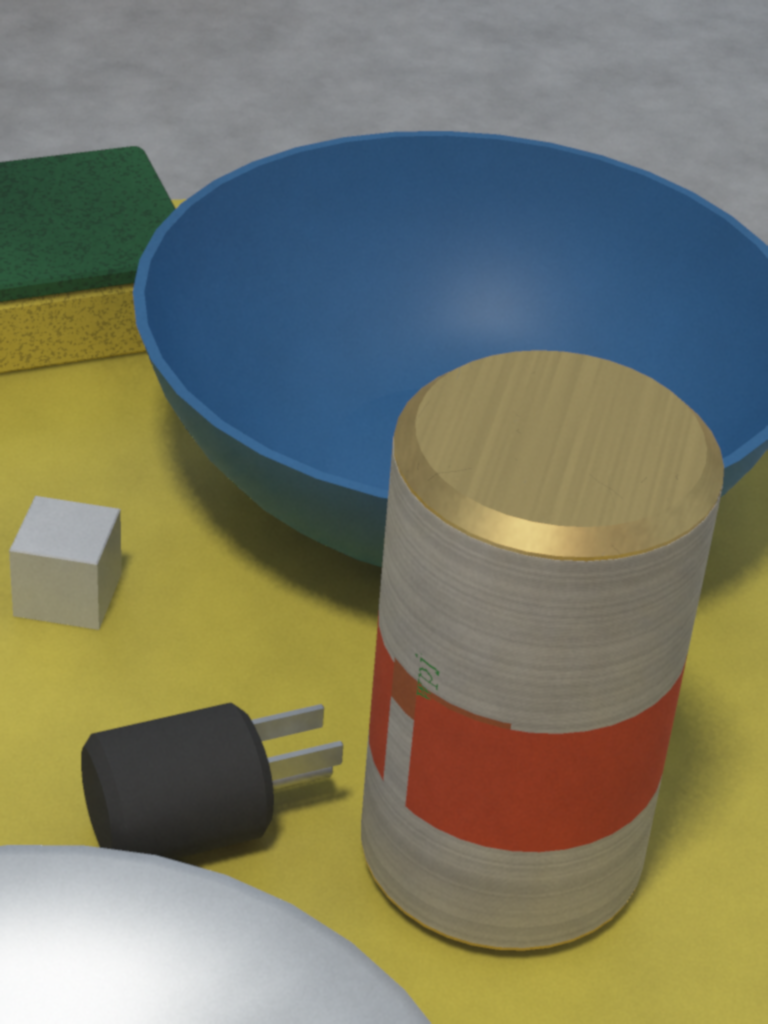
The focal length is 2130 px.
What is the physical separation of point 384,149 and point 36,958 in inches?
11.22

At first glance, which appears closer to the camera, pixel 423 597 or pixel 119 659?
pixel 423 597

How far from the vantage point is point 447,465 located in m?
0.41

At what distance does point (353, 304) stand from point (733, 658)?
0.542ft

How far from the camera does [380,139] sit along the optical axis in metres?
0.64

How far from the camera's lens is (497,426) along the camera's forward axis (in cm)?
42.2

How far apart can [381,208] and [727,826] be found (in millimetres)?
229

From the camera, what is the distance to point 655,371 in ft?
2.04

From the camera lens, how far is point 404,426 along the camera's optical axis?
424mm

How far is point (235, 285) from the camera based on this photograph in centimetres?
61.6

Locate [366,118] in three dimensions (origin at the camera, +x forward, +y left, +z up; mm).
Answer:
(2190, 18, 405)

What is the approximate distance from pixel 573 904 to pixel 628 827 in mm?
22

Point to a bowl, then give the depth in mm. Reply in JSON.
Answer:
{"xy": [426, 290], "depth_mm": 646}

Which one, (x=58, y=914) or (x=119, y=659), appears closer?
(x=58, y=914)

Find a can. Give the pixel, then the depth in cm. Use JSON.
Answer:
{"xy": [531, 642], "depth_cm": 41.3}

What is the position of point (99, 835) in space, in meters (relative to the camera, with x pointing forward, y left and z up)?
(0.485, 0.065, -0.074)

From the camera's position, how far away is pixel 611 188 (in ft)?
2.08

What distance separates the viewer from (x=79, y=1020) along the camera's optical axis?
0.45 metres

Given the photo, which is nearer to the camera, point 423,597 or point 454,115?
point 423,597
